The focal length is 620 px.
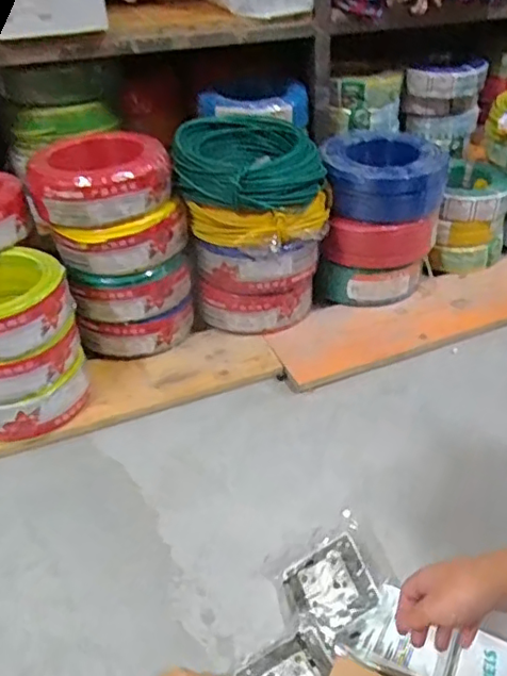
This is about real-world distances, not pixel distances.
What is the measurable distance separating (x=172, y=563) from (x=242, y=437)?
21.2 centimetres

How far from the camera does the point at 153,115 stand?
1170mm

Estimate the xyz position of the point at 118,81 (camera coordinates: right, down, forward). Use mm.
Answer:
(-242, -463, 1129)

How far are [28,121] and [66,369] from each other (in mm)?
424

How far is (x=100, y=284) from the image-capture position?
908mm

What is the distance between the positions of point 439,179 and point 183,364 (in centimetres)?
52.3

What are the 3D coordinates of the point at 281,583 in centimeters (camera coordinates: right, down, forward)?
(3.2, 27.2, 69.5)

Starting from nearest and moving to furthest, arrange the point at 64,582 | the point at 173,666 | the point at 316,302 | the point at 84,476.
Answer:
the point at 173,666 < the point at 64,582 < the point at 84,476 < the point at 316,302

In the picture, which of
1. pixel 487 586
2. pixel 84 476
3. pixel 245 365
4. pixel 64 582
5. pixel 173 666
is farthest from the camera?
pixel 245 365

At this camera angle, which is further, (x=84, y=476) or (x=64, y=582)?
(x=84, y=476)

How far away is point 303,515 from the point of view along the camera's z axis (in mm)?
788

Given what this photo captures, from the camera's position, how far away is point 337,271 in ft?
3.505

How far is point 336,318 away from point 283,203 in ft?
0.794

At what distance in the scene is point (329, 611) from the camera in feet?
2.076

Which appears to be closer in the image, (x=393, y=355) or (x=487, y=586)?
(x=487, y=586)

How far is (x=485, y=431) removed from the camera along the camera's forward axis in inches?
34.95

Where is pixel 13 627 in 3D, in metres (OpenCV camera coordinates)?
(-0.249, 0.302, 0.678)

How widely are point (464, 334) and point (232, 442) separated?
1.426 ft

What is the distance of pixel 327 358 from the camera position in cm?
101.5

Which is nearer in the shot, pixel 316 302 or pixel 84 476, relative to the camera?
pixel 84 476

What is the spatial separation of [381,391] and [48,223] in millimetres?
539

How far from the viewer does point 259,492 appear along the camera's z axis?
827mm

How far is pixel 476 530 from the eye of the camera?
77.1 cm
